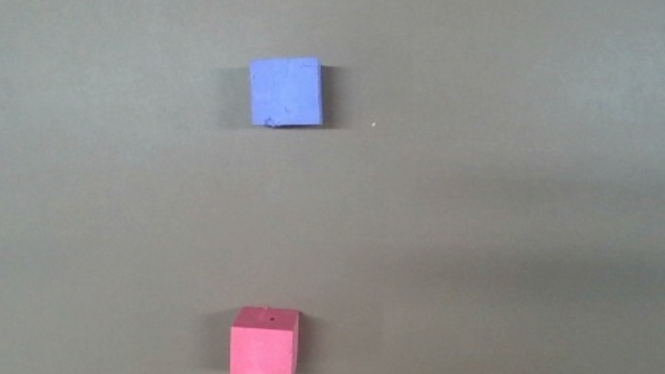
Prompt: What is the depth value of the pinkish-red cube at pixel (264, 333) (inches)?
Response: 21.6 in

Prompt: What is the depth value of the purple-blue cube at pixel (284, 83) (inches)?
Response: 20.2 in

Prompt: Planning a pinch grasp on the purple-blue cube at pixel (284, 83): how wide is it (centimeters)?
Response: 6.2 cm

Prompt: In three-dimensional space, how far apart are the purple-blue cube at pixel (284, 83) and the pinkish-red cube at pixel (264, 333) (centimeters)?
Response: 23.4 cm

